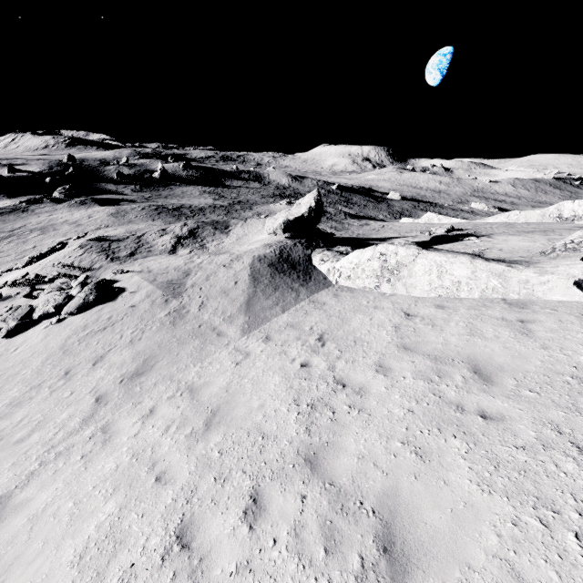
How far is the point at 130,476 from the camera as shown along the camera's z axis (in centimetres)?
564

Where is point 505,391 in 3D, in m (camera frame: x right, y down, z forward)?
(4.08, 1.91, 5.57)

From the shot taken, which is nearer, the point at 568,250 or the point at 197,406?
the point at 197,406

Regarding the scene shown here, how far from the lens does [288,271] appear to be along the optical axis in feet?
48.7

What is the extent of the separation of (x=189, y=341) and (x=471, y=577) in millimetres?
9519

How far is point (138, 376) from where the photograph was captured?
9117 millimetres

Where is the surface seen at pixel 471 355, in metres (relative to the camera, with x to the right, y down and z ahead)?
(4.24, 1.51, 6.87)

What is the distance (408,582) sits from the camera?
10.7ft

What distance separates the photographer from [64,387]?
9.18 m

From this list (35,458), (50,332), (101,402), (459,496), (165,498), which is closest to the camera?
(459,496)

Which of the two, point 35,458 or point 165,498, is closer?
point 165,498

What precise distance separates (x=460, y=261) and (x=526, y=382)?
6.01 meters

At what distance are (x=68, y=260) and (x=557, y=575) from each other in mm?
25318

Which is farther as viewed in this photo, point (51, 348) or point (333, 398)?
point (51, 348)

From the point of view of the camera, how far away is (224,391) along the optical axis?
773 cm

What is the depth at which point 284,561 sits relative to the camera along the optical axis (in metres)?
3.73

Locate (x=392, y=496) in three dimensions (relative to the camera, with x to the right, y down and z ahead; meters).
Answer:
(1.45, 2.96, 4.20)

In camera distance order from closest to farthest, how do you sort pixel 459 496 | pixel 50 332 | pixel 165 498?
pixel 459 496 < pixel 165 498 < pixel 50 332

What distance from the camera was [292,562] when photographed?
12.2 ft

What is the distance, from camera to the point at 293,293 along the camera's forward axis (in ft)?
43.7

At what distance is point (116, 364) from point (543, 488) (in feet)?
35.7

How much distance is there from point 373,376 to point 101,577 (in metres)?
5.77

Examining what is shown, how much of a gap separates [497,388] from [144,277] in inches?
631
